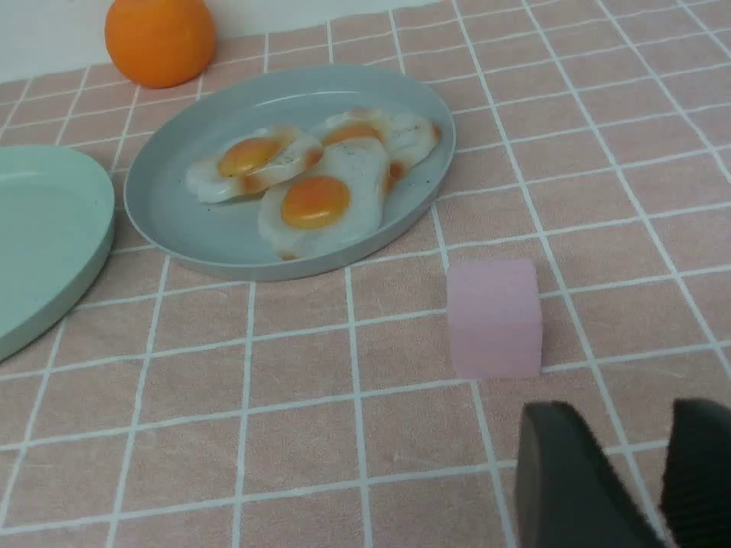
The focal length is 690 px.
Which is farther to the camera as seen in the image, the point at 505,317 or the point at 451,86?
the point at 451,86

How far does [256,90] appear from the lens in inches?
20.52

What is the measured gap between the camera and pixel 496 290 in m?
0.311

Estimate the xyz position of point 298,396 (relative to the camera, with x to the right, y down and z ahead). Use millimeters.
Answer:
(-32, 60, 332)

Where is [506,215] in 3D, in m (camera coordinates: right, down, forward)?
(0.083, -0.034, 0.412)

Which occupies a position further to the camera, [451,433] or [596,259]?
[596,259]

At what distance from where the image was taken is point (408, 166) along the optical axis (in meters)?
0.441

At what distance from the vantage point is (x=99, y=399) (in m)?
0.340

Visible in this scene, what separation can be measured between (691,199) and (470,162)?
13.0 cm

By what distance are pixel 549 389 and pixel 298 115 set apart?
28.9 cm

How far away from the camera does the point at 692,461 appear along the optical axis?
0.113m

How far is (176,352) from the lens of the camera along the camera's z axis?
0.359 m

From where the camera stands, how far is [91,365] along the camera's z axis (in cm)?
35.6

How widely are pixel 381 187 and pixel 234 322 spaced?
4.77 inches

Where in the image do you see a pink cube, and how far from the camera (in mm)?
(494, 317), 305 mm

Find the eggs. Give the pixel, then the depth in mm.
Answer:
(307,202), 412 mm

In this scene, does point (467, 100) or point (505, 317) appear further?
point (467, 100)

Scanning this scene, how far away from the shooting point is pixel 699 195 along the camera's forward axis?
0.409 metres

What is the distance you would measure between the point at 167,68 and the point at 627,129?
1.151ft
